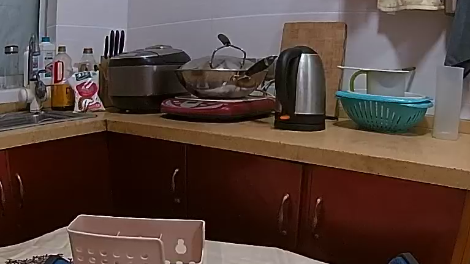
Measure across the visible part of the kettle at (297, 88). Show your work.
Actual span ≈ 13.9 cm
Opposite edges: (276, 88), (325, 88)
Apparent span = 325 - 276 = 49 px
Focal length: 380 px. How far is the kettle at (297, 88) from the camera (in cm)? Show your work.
Depth = focal length × actual span / apparent span = 380 × 13.9 / 49 = 107.8 cm
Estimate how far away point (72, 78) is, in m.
1.45
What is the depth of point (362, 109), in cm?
104.0
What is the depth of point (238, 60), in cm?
117.3
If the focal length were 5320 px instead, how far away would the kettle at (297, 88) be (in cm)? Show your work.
Depth = focal length × actual span / apparent span = 5320 × 13.9 / 49 = 1509.1 cm
